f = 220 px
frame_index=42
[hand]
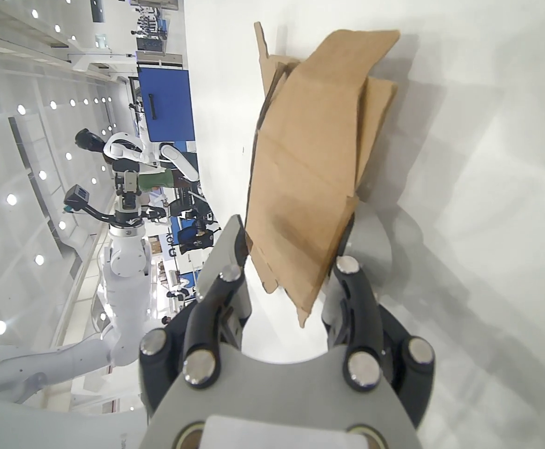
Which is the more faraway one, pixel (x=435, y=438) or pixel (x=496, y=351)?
pixel (x=435, y=438)
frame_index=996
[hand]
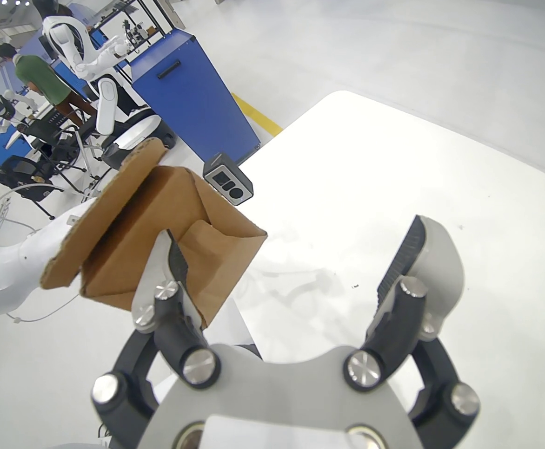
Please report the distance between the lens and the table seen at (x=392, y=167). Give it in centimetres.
47.6
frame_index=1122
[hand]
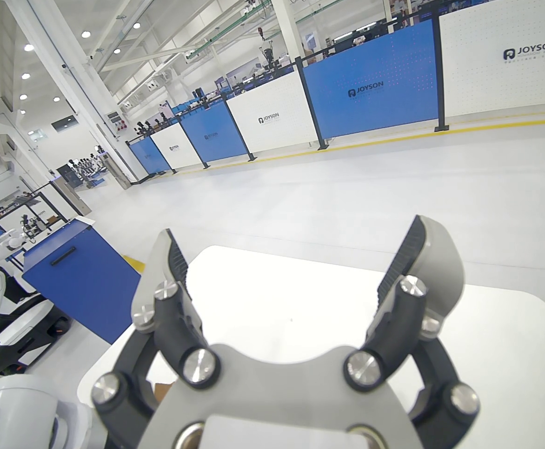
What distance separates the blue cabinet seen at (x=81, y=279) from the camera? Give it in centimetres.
126.4
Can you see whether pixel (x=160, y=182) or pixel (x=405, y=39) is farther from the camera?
pixel (x=160, y=182)
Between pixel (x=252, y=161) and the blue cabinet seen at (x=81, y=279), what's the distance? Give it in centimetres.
334.6
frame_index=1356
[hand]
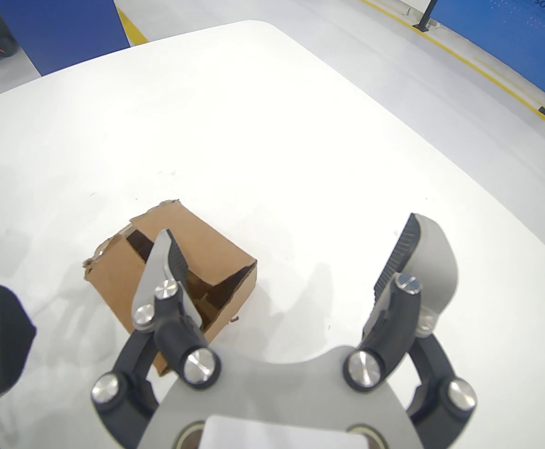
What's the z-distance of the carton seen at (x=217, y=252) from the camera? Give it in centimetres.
14.4
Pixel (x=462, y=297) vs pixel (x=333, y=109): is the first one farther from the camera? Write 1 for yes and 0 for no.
0
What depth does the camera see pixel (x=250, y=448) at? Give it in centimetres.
4.7
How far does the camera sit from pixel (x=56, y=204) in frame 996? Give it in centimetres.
285.3
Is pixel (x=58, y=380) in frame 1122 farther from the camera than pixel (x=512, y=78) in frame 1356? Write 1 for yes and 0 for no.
0
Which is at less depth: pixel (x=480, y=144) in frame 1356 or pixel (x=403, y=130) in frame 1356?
pixel (x=403, y=130) in frame 1356
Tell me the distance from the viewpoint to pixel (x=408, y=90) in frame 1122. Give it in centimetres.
228.9
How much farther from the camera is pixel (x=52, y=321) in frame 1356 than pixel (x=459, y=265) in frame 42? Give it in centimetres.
10.6
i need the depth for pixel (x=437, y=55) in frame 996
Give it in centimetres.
149.2
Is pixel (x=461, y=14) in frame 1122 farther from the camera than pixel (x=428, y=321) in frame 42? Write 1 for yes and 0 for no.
1
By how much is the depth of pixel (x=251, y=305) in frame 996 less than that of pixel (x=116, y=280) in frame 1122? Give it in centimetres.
95.8
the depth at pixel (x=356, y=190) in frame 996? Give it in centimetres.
48.2
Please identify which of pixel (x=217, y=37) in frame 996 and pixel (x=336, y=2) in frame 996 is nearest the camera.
pixel (x=336, y=2) in frame 996
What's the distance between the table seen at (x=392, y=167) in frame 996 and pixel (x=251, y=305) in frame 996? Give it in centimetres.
42.1
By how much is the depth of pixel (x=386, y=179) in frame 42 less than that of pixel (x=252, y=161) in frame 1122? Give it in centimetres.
403.9
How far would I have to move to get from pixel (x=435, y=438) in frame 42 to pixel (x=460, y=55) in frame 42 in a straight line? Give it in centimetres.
17.4
